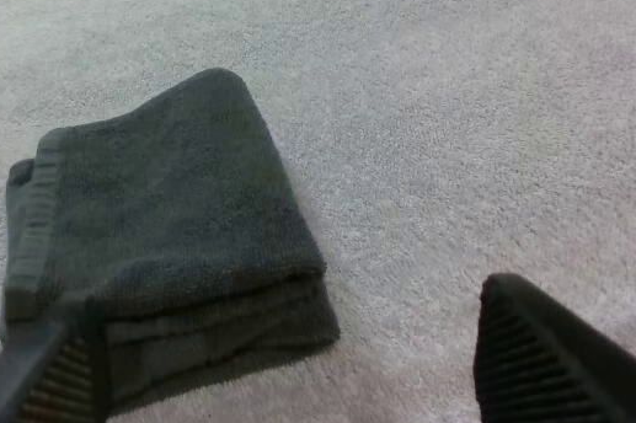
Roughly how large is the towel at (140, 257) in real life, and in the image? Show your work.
Real size ~ 13.8 cm
Edges: (4, 311), (294, 198)
Size in pixels = sqrt((294 - 4)**2 + (311 - 198)**2) = 311 px
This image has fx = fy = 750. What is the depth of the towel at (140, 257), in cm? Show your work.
Depth = focal length * real size / size in pixels = 750 * 13.8 / 311 = 33.3 cm
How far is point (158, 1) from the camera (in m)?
0.558
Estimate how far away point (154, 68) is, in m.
0.506
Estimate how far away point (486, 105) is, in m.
0.433
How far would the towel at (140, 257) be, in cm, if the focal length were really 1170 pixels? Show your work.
Depth = focal length * real size / size in pixels = 1170 * 13.8 / 311 = 51.9 cm
